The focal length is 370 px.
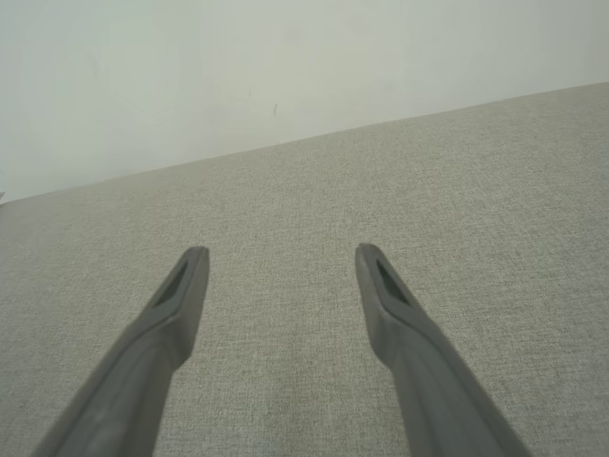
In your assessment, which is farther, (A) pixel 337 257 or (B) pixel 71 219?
(B) pixel 71 219

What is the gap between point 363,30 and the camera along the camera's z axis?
550 millimetres

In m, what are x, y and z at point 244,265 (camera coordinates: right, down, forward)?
(-0.044, 0.027, 0.267)

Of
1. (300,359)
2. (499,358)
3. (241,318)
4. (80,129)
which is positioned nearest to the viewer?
(499,358)

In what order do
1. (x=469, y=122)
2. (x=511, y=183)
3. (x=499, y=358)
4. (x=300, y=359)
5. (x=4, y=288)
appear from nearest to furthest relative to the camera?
(x=499, y=358), (x=300, y=359), (x=511, y=183), (x=4, y=288), (x=469, y=122)

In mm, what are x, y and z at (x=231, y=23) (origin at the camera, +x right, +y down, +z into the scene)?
(-110, -308, 557)

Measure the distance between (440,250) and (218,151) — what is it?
1.709ft

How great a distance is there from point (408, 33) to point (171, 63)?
369 mm

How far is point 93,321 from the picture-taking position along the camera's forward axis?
0.839 ft

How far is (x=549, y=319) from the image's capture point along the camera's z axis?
0.186 metres

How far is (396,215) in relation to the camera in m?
0.276

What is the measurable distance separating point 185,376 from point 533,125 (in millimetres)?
369

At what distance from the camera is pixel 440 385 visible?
67mm

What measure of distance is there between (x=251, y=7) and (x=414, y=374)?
0.597 meters

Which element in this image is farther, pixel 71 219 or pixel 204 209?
pixel 71 219

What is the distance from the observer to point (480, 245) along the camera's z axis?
0.233 metres

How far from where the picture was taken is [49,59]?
60.3cm

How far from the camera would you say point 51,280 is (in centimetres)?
30.9

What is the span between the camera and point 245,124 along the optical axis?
63.9 cm

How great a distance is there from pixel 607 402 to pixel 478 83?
0.535m

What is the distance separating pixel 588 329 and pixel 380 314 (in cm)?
15.4

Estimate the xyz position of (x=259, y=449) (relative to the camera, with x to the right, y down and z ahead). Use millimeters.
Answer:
(-21, 106, 170)

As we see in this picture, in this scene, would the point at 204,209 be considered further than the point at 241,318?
Yes
